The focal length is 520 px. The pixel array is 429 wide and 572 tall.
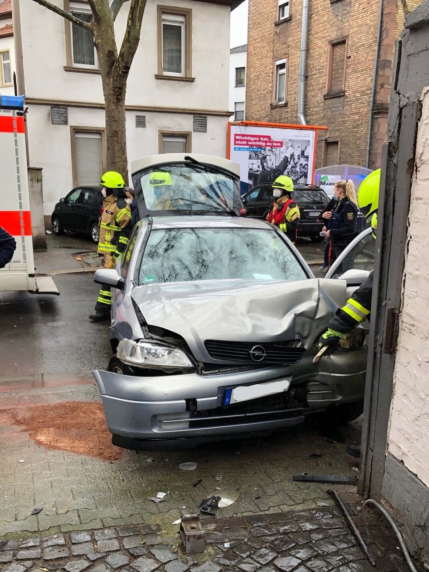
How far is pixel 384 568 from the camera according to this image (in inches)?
102

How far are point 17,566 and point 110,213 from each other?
533 centimetres

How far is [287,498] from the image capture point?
3.20m

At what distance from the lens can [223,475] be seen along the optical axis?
3.45 metres

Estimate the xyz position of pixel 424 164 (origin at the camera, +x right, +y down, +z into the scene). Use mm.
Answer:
(1009, -583, 2497)

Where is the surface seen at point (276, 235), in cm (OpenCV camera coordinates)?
(59, -49, 496)

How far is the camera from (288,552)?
2.71 metres

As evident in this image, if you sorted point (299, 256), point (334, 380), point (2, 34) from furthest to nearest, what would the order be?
point (2, 34) → point (299, 256) → point (334, 380)

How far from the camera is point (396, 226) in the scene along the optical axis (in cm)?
273

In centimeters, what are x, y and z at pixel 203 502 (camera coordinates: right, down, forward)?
(-7, 130, 312)

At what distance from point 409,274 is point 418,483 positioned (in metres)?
1.04

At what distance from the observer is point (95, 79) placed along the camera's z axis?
56.1ft

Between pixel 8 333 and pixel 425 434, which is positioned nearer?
pixel 425 434

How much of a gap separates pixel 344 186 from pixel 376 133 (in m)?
13.0

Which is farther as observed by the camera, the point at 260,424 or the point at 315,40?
the point at 315,40

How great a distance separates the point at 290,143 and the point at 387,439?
17295 mm

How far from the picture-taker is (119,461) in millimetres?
3613

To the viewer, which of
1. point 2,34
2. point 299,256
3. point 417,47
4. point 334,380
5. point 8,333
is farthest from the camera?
point 2,34

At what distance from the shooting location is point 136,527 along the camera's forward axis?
9.51 feet

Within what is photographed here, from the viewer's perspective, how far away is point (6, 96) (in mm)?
6999

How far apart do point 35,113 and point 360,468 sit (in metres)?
16.3

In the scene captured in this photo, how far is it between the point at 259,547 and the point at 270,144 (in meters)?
17.1
